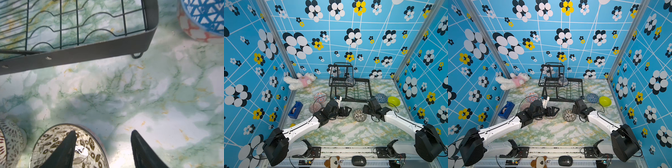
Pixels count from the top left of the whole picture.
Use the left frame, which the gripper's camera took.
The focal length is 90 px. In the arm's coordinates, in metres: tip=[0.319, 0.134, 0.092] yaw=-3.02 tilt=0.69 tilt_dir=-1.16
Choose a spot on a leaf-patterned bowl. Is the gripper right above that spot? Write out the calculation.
Leaf-patterned bowl: at (48, 139)
Where the gripper would land: (110, 121)
Error right in the picture ≈ -0.093 m
Error up in the picture ≈ -0.024 m
Picture right, in the arm's axes = (cos(yaw), sin(yaw)) = (cos(-3.02), sin(-3.02)) = (-0.993, -0.121)
Picture up, in the arm's axes = (-sin(yaw), cos(yaw)) = (0.121, -0.993)
Move = error right × picture right + error up × picture up = -0.093 × (-0.993, -0.121) + (-0.024) × (0.121, -0.993) = (0.089, 0.035) m
Goal = tip + move = (0.319, 0.134) + (0.089, 0.035) = (0.408, 0.169) m
Distance to move = √(0.089² + 0.035²) = 0.096 m
Lined up (within 0.02 m)? 0.096 ≥ 0.02, so no
